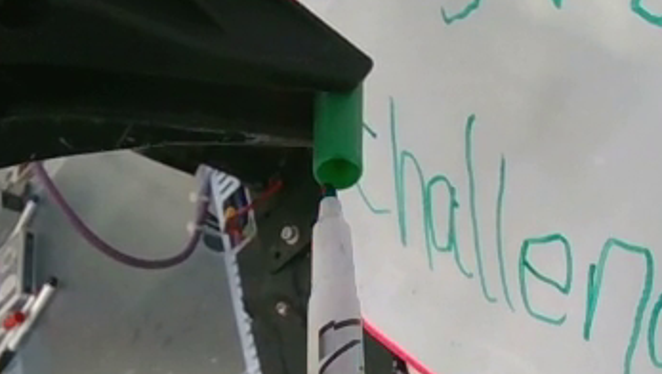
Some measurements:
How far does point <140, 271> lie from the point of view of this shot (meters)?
0.761 meters.

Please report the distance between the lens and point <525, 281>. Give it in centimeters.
33.2 centimeters.

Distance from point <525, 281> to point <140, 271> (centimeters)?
50.0 centimeters.

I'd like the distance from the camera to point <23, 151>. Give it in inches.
7.0 inches.

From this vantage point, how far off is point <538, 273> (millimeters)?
322 millimeters.

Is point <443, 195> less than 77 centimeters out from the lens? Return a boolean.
True

